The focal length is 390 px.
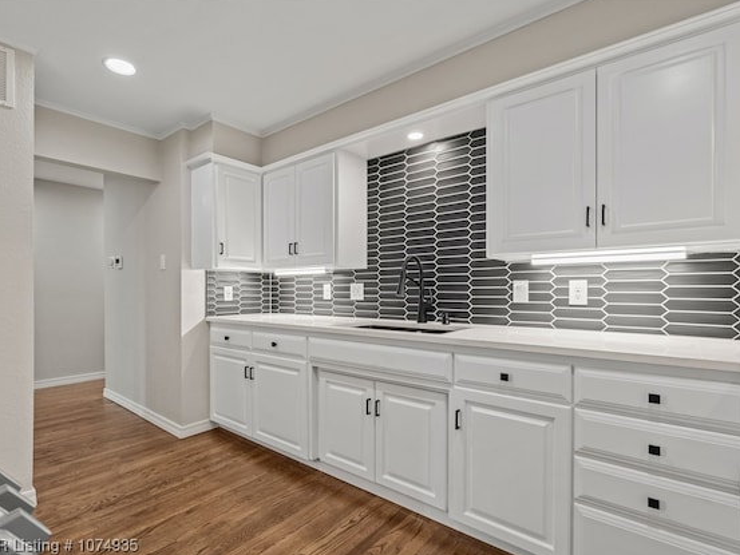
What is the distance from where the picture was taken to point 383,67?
2.52m

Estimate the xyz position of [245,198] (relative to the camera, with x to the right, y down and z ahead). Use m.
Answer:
(-1.07, -0.68, 3.35)

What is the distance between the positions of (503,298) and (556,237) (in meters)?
0.59

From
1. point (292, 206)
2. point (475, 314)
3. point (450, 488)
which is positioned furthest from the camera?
point (292, 206)

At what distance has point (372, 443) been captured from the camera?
7.30ft

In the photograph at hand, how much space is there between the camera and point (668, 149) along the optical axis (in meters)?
1.62

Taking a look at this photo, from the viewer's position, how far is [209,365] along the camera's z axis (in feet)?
11.0

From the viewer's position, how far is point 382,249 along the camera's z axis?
300 centimetres

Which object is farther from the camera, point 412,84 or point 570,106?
point 412,84

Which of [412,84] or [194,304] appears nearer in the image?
[412,84]

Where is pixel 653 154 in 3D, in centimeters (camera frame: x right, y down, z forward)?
(116, -50, 165)

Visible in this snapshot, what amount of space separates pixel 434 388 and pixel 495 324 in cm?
66

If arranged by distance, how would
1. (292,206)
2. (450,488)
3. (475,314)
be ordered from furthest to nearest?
(292,206)
(475,314)
(450,488)

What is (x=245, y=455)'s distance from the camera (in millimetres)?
2830

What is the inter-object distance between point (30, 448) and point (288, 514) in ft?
5.03

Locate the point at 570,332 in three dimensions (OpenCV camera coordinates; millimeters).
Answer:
(1022, 280, 2048)

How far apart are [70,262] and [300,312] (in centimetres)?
347

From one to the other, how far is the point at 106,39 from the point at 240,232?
5.00ft

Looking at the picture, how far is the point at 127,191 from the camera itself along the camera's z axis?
3.86m

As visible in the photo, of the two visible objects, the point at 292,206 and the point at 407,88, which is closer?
the point at 407,88

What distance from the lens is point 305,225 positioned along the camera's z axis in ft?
9.92

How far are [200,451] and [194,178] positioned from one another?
2.17 m

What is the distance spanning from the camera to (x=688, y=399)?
1365mm
